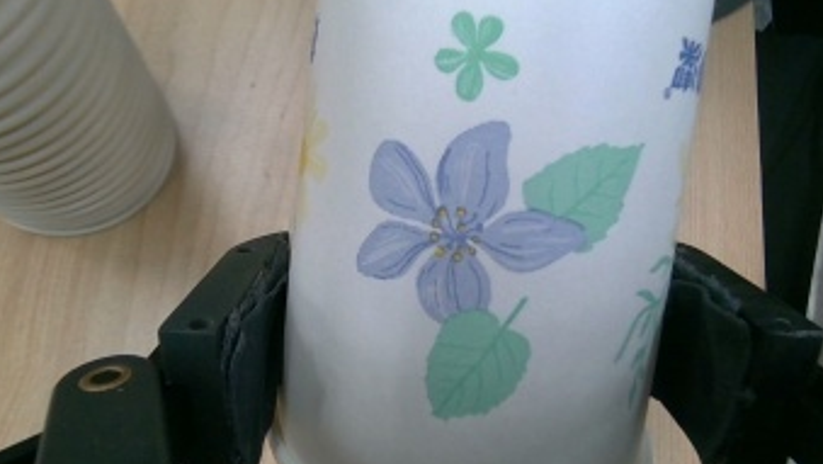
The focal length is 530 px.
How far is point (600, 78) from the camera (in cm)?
6.1
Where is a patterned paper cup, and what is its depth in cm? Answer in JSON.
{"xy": [496, 149], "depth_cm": 6.3}
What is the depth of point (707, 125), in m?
0.235
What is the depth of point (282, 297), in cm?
8.9
